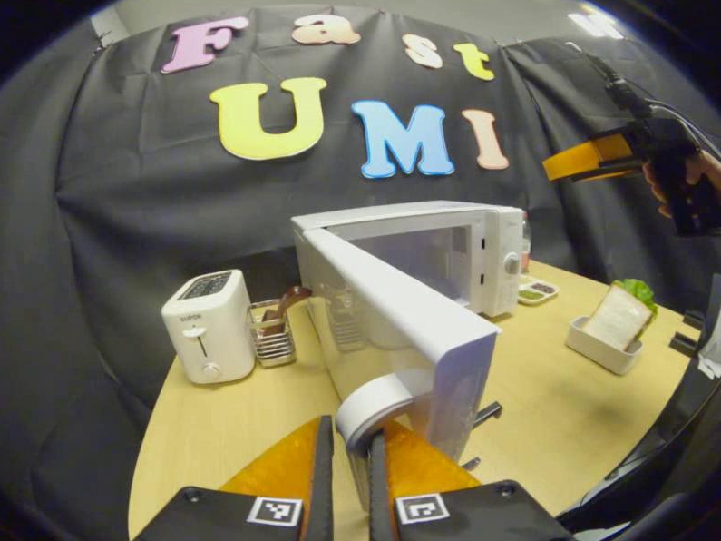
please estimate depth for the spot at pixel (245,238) 741 millimeters
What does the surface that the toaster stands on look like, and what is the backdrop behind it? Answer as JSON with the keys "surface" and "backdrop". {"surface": "light wood-coloured tabletop", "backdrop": "black cloth"}
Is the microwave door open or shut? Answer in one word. Open
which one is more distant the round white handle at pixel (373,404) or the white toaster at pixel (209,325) the white toaster
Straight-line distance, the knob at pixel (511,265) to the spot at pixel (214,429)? 657 millimeters
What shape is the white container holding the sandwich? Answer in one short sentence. It is a rectangular, open-topped box.
